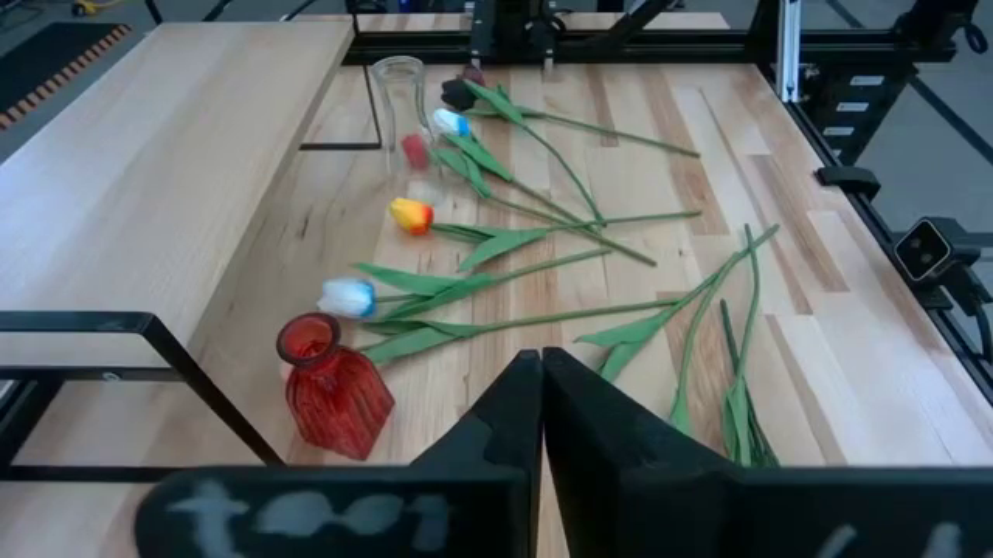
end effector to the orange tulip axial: 388 millimeters.
